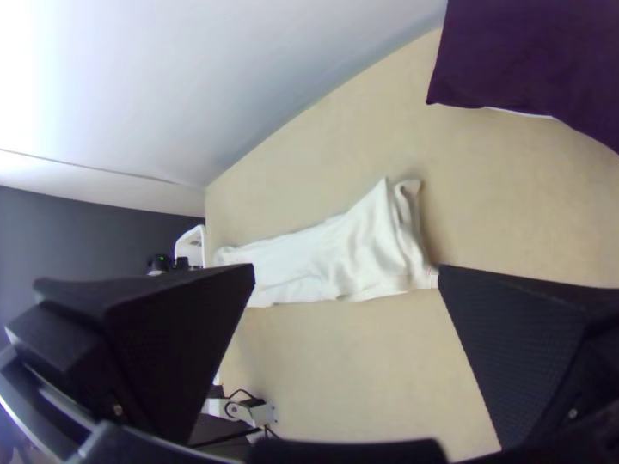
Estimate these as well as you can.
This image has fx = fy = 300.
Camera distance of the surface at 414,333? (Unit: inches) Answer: 15.1 inches
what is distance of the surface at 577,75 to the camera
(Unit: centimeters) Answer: 15.0 centimeters
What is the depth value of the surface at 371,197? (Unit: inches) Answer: 16.8 inches
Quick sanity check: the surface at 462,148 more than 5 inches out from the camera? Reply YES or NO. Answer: YES
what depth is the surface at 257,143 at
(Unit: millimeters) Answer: 980 millimeters
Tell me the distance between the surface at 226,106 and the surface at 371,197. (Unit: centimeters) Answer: 55.3 centimeters
